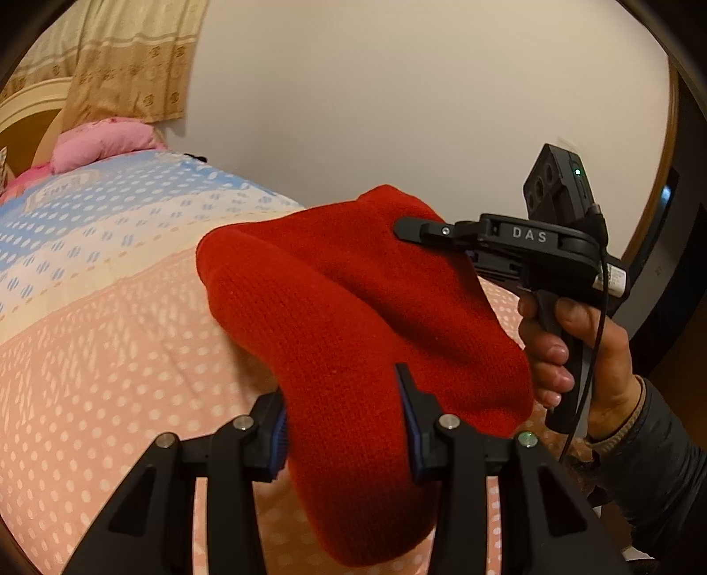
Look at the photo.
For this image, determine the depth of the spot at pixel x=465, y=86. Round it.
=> around 79 cm
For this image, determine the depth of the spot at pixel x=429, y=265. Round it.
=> around 17 cm
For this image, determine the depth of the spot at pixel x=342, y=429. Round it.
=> around 8 cm
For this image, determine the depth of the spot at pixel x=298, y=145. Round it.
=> around 140 cm
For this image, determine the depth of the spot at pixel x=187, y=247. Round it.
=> around 36 cm
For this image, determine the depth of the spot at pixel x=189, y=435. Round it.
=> around 17 cm
